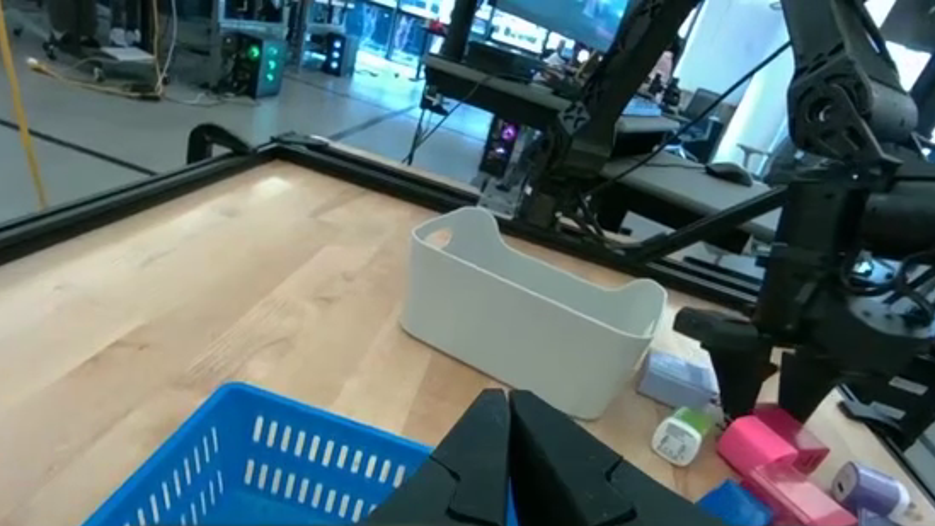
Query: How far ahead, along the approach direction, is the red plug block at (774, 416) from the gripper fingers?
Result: Around 27.8cm to go.
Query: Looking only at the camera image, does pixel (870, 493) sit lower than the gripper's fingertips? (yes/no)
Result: Yes.
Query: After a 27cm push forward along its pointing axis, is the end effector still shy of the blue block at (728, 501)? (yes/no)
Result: No.
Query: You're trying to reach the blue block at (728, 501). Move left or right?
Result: Should be right.
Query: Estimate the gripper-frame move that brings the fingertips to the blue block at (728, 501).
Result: You'd move 16.6cm right, 18.0cm down and 19.4cm forward.
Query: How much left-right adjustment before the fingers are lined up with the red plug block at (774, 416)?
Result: Should be 23.9cm right.
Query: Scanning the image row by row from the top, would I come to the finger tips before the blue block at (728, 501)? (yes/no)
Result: Yes.
